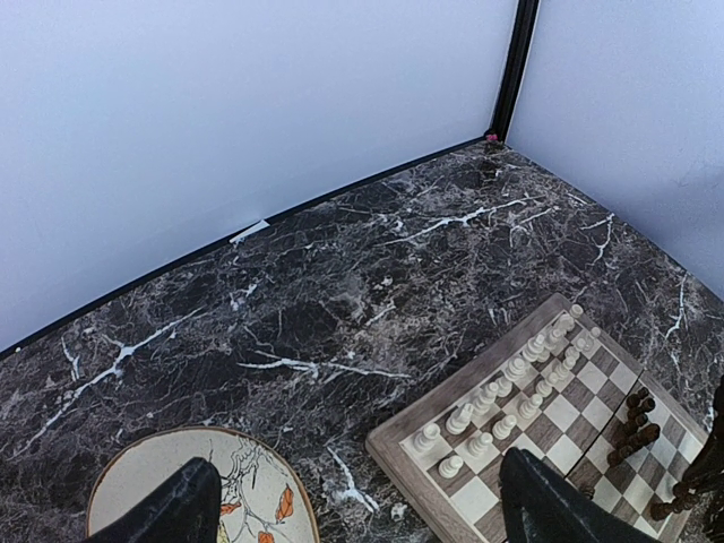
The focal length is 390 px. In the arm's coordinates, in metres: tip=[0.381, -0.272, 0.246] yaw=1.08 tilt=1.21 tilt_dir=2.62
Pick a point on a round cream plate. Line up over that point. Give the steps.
Round cream plate: at (265, 502)
Where the gripper would land: below the image
Gap right in the image ≈ -0.064 m
Gap up in the image ≈ 0.034 m
Image right, in the arm's axes = (cos(yaw), sin(yaw)) = (cos(1.08), sin(1.08)) = (0.471, 0.882)
Image up, in the arm's axes = (-sin(yaw), cos(yaw)) = (-0.882, 0.471)
Move = gap right · image right + gap up · image up = -0.064 · (0.471, 0.882) + 0.034 · (-0.882, 0.471) = (-0.060, -0.040) m
Target = tip + move = (0.381, -0.272) + (-0.060, -0.040) = (0.321, -0.312) m
Distance to move = √((-0.060)² + (-0.040)²) = 0.072 m
Lined up before the move (within 0.02 m)? 0.072 ≥ 0.02, so no
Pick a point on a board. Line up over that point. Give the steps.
Board: at (571, 432)
Where the gripper would land: below the image
Gap right in the image ≈ 0.210 m
Gap up in the image ≈ 0.080 m
Image right, in the arm's axes = (cos(yaw), sin(yaw)) = (cos(1.08), sin(1.08)) = (0.471, 0.882)
Image up, in the arm's axes = (-sin(yaw), cos(yaw)) = (-0.882, 0.471)
Move = gap right · image right + gap up · image up = 0.210 · (0.471, 0.882) + 0.080 · (-0.882, 0.471) = (0.028, 0.223) m
Target = tip + move = (0.381, -0.272) + (0.028, 0.223) = (0.409, -0.049) m
Distance to move = √(0.028² + 0.223²) = 0.225 m
Lined up before the move (within 0.02 m)? 0.225 ≥ 0.02, so no
